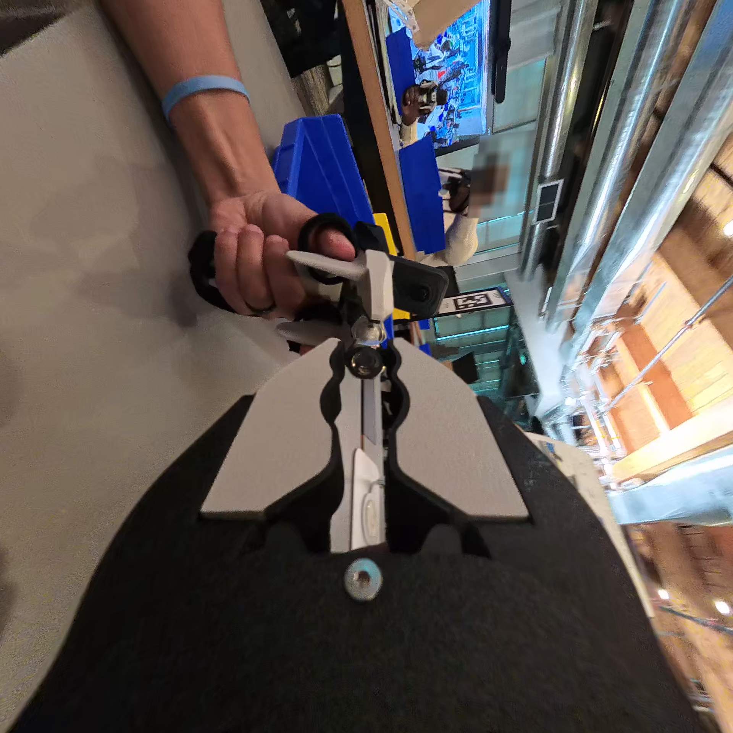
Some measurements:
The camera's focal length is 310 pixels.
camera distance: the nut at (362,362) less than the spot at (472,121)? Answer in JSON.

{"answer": true}

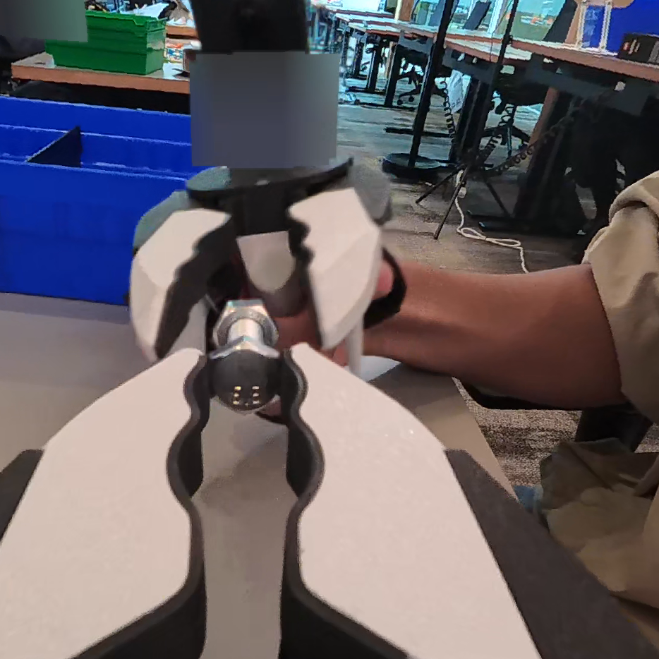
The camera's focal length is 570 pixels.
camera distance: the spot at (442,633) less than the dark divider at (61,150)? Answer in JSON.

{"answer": true}

